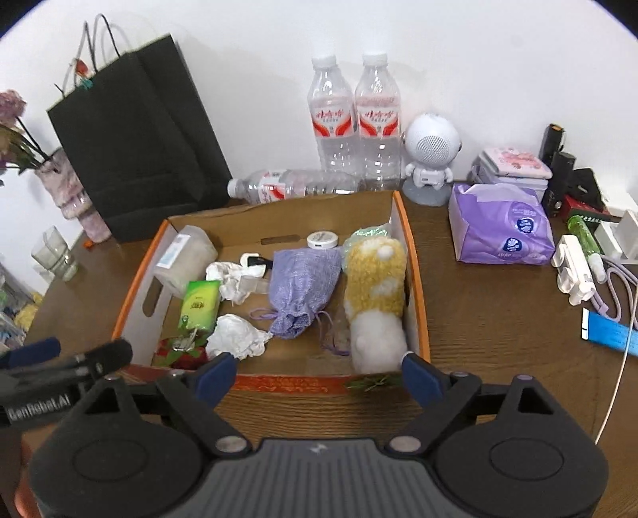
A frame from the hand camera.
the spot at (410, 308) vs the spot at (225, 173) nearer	the spot at (410, 308)
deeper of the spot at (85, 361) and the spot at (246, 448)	the spot at (85, 361)
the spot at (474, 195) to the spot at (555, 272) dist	16.6 cm
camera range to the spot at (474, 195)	31.3 cm
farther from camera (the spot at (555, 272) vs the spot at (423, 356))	the spot at (555, 272)
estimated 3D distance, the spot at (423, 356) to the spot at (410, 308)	5.8 cm
